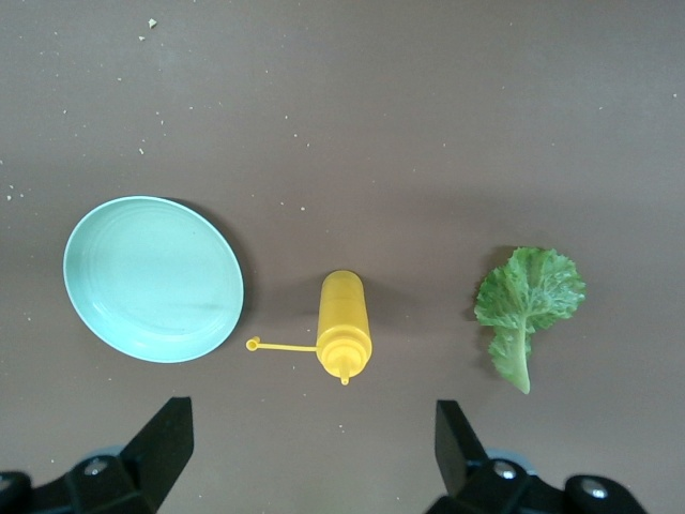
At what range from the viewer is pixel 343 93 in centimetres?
41.1

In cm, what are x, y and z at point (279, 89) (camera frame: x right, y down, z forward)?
(-6.5, -16.8, 41.0)

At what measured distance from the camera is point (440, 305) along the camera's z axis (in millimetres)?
487

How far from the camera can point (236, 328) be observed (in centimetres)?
49.9

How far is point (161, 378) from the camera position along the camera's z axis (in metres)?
0.52

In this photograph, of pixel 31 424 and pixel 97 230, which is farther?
pixel 31 424

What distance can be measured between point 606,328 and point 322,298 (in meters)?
0.35

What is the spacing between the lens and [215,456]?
564 mm

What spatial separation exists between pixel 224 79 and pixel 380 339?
334 millimetres

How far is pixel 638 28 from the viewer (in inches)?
15.36

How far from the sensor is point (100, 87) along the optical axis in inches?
16.18

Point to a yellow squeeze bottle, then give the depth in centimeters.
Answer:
(345, 320), 35.9 centimeters

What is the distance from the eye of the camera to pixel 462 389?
0.53m

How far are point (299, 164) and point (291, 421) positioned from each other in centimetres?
33.2

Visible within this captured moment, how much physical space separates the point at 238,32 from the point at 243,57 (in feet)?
0.07

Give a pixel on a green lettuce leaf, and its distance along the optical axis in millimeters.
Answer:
(530, 295), 459 millimeters

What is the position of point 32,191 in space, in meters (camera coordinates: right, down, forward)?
(-0.340, -0.074, 0.446)

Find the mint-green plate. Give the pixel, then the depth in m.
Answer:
(153, 278), 0.474 m

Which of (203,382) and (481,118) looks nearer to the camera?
(481,118)

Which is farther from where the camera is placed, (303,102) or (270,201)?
(270,201)
